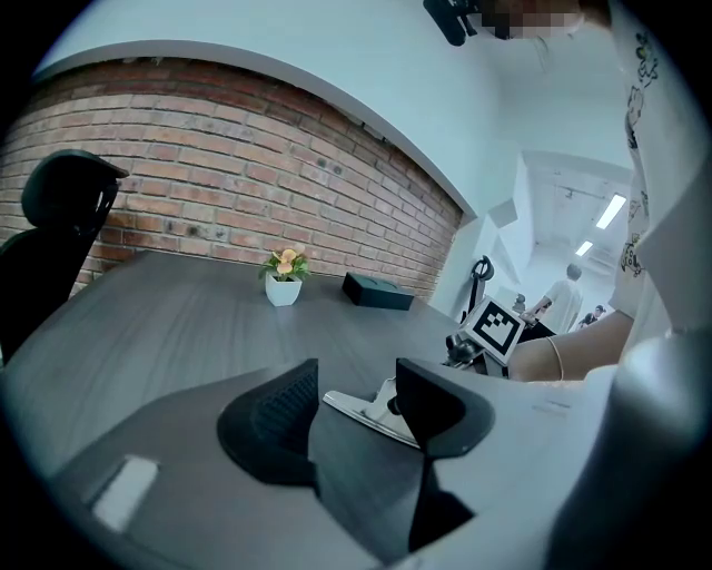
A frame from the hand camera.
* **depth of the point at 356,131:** 56 cm
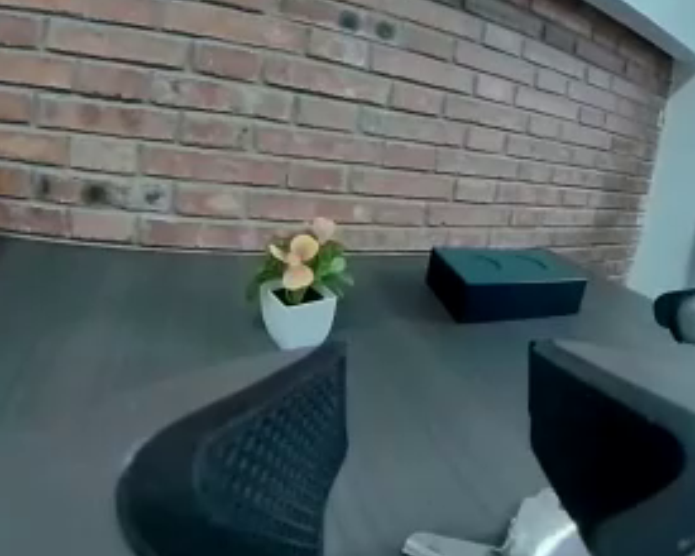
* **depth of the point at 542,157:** 82 cm
